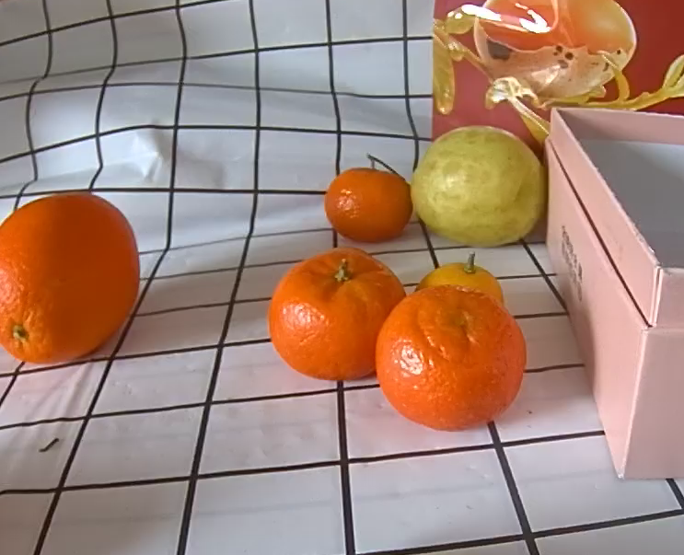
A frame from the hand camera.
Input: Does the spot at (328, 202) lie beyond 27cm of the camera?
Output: yes
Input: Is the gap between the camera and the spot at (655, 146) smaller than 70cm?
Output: yes
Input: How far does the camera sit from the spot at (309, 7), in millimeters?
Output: 422
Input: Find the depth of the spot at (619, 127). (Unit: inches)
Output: 12.8
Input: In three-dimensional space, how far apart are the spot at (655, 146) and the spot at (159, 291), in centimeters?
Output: 25.8
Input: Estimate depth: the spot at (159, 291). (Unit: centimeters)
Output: 33.4
